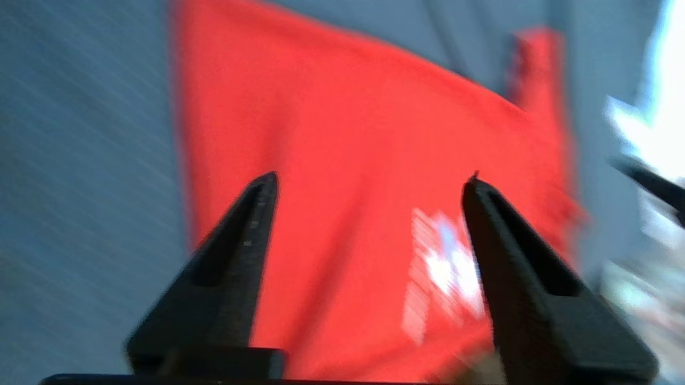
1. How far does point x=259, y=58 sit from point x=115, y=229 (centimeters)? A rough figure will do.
13
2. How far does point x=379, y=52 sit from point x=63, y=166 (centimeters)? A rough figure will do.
23
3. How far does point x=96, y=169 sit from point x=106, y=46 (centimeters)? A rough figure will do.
6
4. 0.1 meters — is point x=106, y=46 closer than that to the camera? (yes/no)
No.
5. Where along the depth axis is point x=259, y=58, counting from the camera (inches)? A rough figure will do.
8
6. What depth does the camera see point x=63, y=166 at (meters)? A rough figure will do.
0.16
